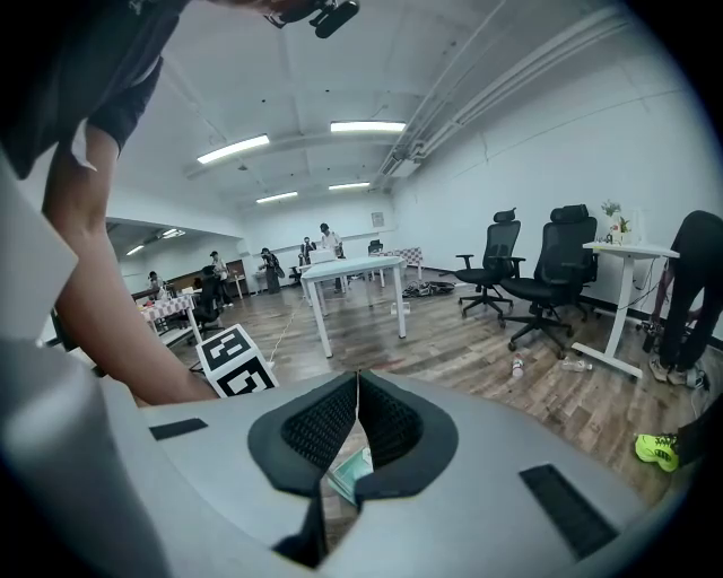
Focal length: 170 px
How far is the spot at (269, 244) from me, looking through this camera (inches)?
209.7 in
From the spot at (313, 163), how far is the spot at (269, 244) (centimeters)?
299.1 cm
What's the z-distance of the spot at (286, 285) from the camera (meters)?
5.695 m
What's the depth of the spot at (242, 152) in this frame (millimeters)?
2590 mm
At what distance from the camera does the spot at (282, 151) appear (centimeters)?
283.0 cm
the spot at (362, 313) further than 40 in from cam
yes
